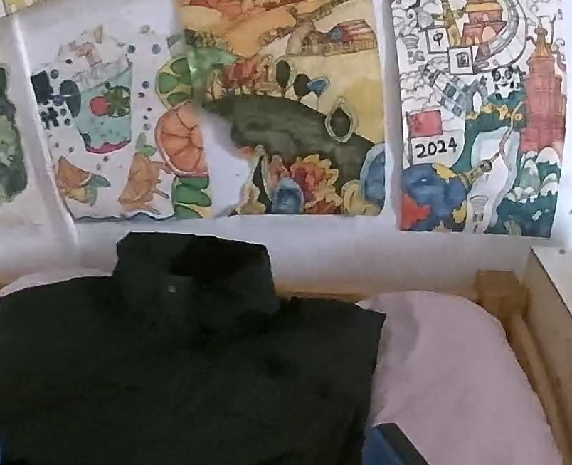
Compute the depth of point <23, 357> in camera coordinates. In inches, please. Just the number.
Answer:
18.5
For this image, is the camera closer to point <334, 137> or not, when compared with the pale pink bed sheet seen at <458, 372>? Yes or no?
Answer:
No.
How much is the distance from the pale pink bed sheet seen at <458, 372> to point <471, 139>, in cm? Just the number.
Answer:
31.8
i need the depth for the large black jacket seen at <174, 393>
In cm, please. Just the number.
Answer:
44.9
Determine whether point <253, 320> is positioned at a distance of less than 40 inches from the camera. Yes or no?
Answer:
Yes.
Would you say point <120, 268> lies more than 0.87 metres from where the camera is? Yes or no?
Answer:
No.
